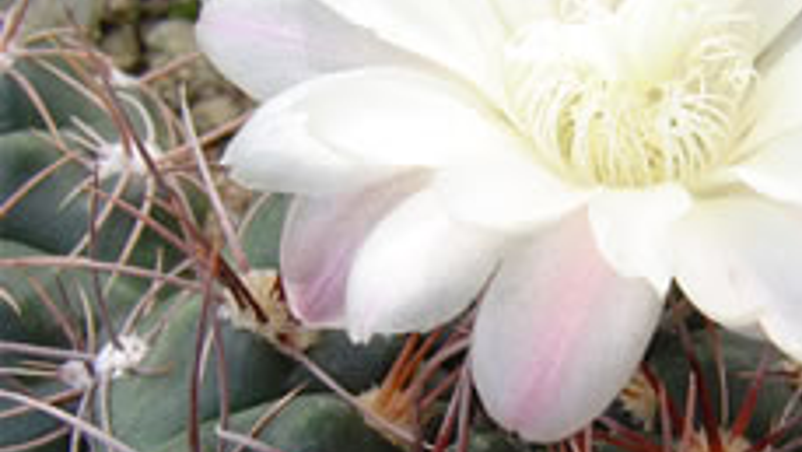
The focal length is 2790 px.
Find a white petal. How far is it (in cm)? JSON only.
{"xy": [362, 131], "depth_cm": 21.0}
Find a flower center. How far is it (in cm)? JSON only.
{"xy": [632, 85], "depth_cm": 22.7}
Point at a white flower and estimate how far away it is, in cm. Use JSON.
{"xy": [628, 82], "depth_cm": 22.7}
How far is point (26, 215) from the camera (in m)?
0.297
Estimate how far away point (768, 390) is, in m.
0.258
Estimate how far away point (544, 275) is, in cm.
21.1
